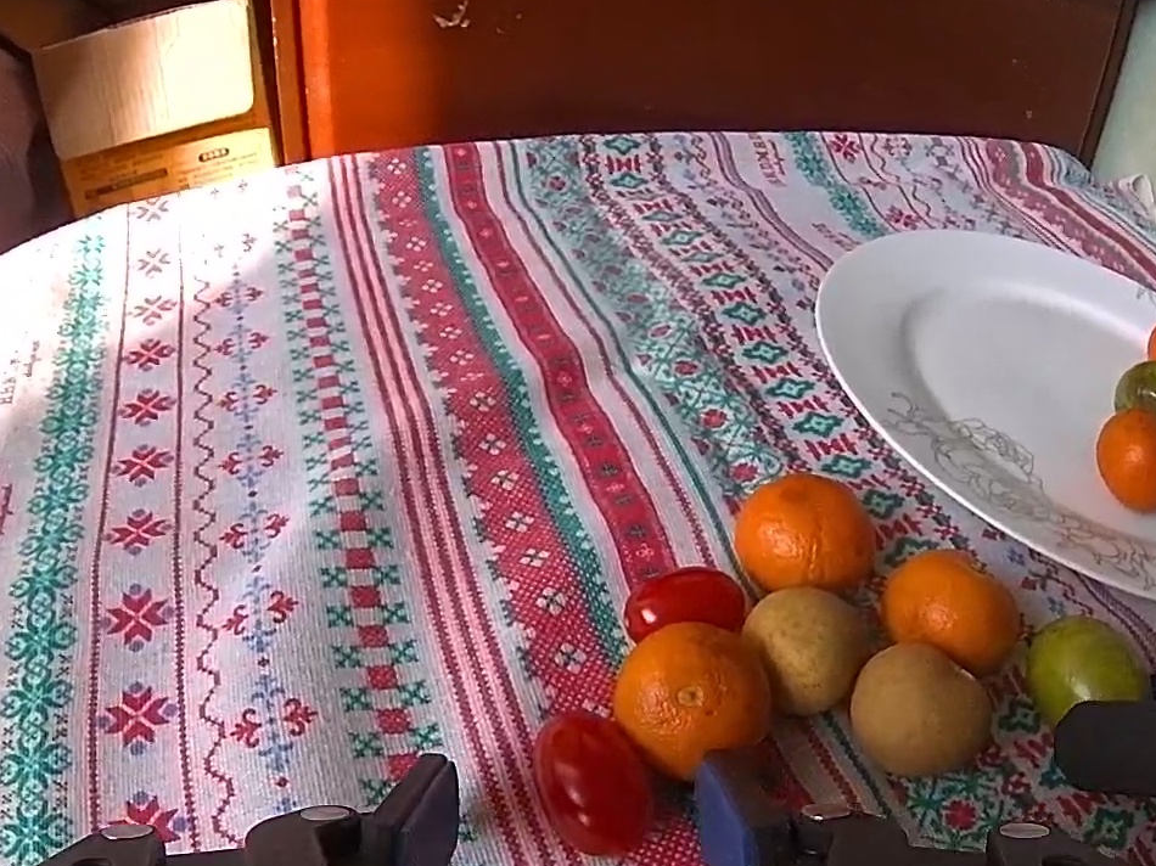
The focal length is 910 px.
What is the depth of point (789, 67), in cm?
37.0
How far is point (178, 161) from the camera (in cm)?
44.7
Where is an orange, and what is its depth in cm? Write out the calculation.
Location: (692, 698)
Endpoints: (623, 730), (762, 657)
Apparent size = sqrt((762 - 623)**2 + (730 - 657)**2) = 157 px
True size ~ 3.0 cm
Depth = focal length * true size / apparent size = 910 * 3.0 / 157 = 17.4 cm
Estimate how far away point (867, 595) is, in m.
0.214
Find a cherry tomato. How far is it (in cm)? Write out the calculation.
Location: (590, 783)
Endpoints: (550, 719), (638, 850)
Apparent size = sqrt((638 - 550)**2 + (850 - 719)**2) = 158 px
True size ~ 3.0 cm
Depth = focal length * true size / apparent size = 910 * 3.0 / 158 = 17.3 cm
